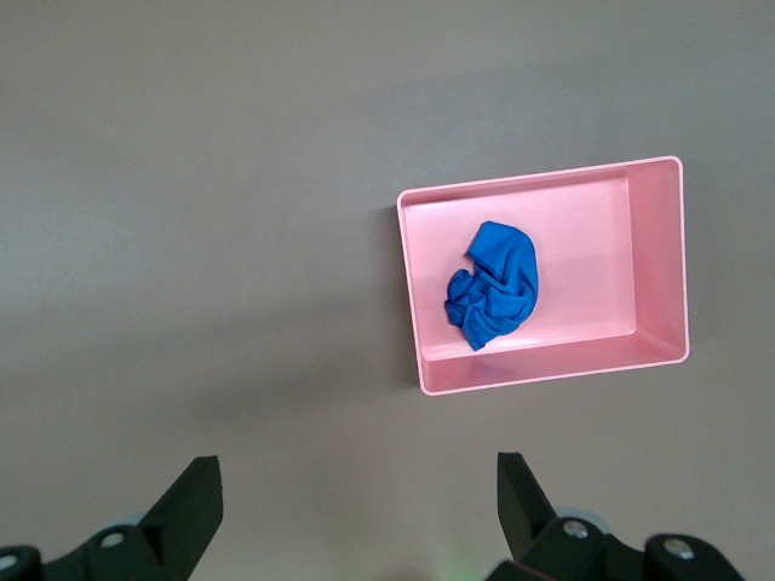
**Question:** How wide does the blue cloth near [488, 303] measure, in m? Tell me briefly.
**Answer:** About 0.106 meters.

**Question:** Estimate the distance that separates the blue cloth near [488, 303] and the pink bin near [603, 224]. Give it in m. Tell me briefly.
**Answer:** About 0.191 meters apart.

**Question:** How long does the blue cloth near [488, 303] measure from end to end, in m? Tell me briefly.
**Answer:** around 0.158 meters

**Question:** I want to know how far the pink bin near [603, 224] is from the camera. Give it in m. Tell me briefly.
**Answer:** Around 0.622 meters.

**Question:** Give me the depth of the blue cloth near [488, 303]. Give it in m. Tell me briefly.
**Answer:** Roughly 0.600 meters.

